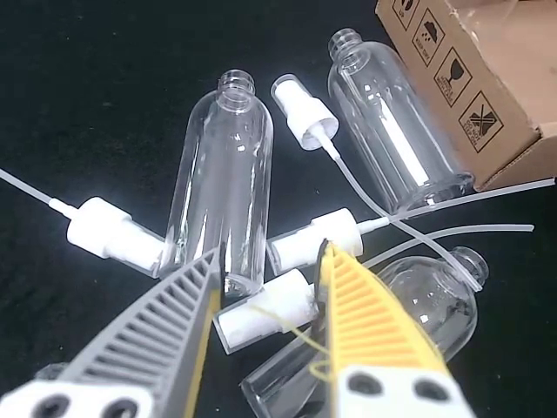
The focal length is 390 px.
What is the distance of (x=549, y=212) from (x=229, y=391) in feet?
0.644

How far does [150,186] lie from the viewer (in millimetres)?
208

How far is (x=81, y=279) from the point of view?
0.184m

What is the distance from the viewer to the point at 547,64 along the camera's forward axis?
0.287 m

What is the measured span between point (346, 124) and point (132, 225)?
13.1cm

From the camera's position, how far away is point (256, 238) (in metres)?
0.176

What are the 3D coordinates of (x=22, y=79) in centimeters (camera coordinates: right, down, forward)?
(-14.7, -7.4, 23.7)

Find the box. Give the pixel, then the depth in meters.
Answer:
(481, 94), 0.208 meters

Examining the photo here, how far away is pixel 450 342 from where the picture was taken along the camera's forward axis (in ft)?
0.503

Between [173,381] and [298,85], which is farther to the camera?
[298,85]

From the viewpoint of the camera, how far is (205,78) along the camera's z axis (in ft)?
0.817

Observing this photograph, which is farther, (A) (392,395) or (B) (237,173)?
(B) (237,173)

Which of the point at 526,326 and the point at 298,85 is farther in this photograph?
the point at 298,85

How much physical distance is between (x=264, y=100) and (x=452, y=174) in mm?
118

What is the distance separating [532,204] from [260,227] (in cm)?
15.7

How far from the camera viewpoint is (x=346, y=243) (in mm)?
185

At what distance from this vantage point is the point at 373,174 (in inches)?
8.34

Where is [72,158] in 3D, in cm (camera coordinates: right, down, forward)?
(-10.5, -2.4, 21.3)
